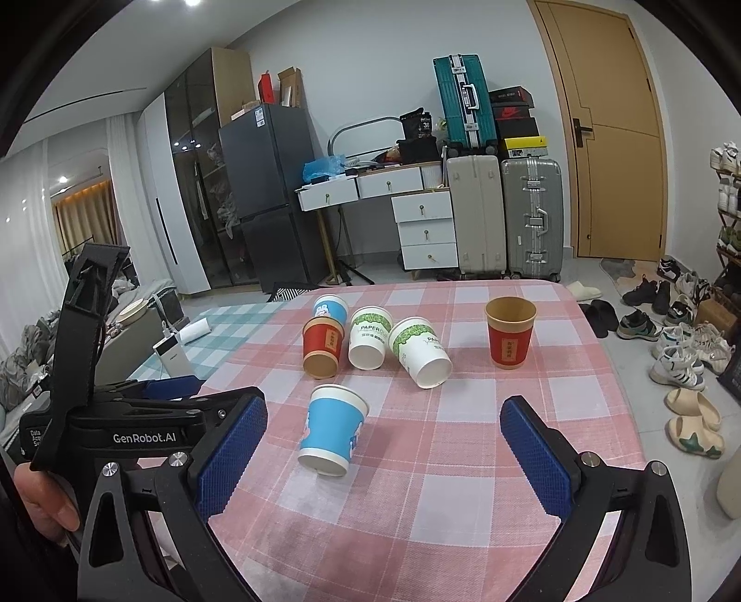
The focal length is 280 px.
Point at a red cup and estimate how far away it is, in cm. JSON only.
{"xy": [323, 335], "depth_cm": 44.4}
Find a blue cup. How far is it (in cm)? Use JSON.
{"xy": [330, 306], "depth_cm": 53.1}
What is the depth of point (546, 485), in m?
0.067
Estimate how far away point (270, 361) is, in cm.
51.6
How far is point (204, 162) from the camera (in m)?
2.009
